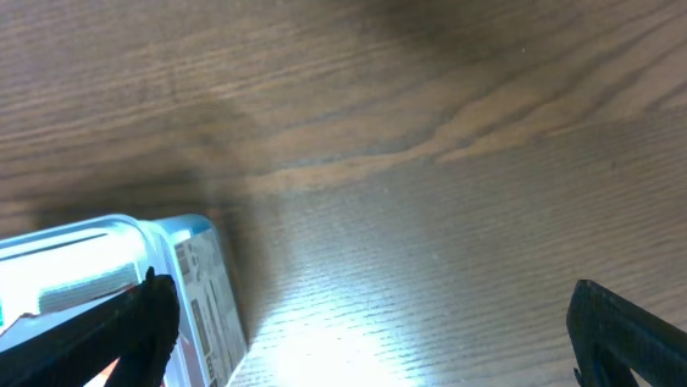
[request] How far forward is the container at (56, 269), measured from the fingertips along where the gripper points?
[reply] Along the tool axis, the container sits beyond the tool tip by 10.1 cm.
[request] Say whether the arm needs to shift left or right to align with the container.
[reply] With respect to the fingers, the container is located on the left.
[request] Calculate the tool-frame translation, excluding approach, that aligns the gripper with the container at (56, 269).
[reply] The in-plane displacement from the gripper axis to the container at (56, 269) amounts to 17.6 cm to the left and 7.2 cm down.
